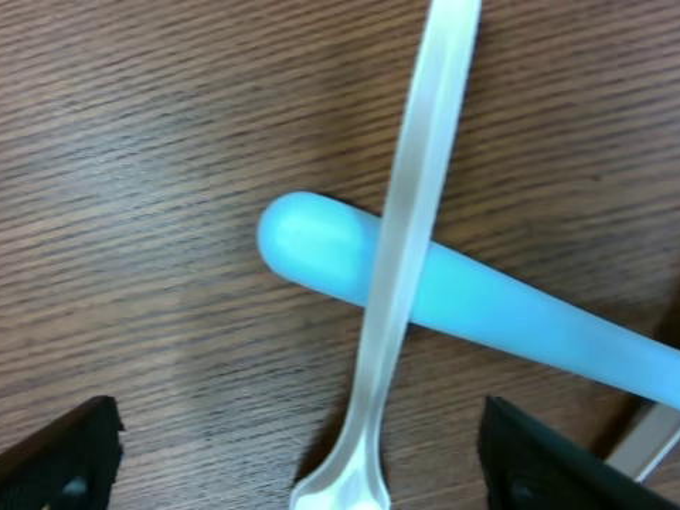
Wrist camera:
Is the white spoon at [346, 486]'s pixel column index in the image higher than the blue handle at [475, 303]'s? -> no
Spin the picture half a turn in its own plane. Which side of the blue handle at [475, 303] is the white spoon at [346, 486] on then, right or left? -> right
